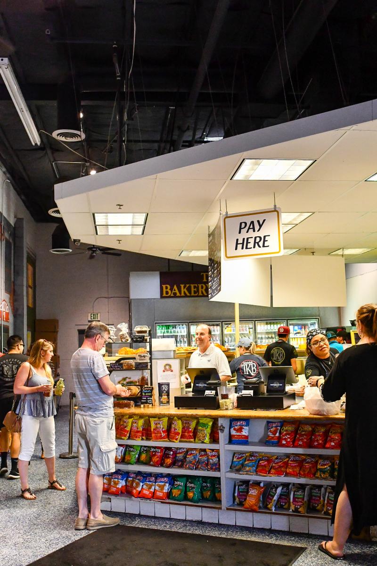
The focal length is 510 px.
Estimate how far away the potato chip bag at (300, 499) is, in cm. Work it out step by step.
Opposite edges: (300, 485), (297, 513)
Real size ≈ 23.0 cm
Apparent size = √((300 − 297)² + (513 − 485)²) = 28 px
Depth = focal length × real size / apparent size = 510 × 23.0 / 28 = 418.9 cm
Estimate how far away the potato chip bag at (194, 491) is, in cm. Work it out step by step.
Opposite edges: (193, 476), (193, 503)
Real size ≈ 23.3 cm
Apparent size = 503 − 476 = 27 px
Depth = focal length × real size / apparent size = 510 × 23.3 / 27 = 440.1 cm
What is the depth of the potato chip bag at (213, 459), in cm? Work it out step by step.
Opposite edges: (212, 449), (213, 471)
Real size ≈ 19.1 cm
Apparent size = √((213 − 212)² + (471 − 449)²) = 22 px
Depth = focal length × real size / apparent size = 510 × 19.1 / 22 = 442.8 cm
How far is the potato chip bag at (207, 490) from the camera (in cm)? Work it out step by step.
Opposite edges: (207, 477), (207, 501)
Real size ≈ 20.7 cm
Apparent size = 501 − 477 = 24 px
Depth = focal length × real size / apparent size = 510 × 20.7 / 24 = 439.9 cm
